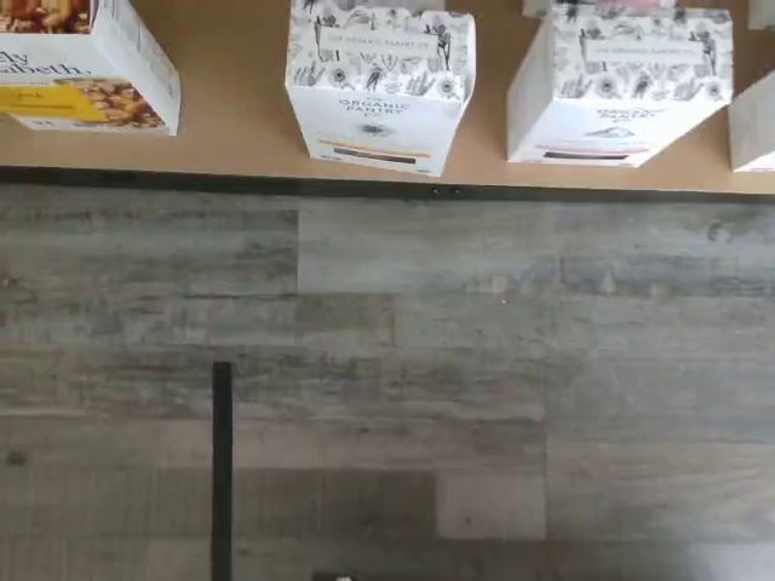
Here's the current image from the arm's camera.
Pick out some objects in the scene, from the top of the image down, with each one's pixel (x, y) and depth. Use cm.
white patterned food box: [93, 65], 50.4 cm
white patterned food box: [616, 87], 48.6 cm
white patterned food box: [382, 87], 47.9 cm

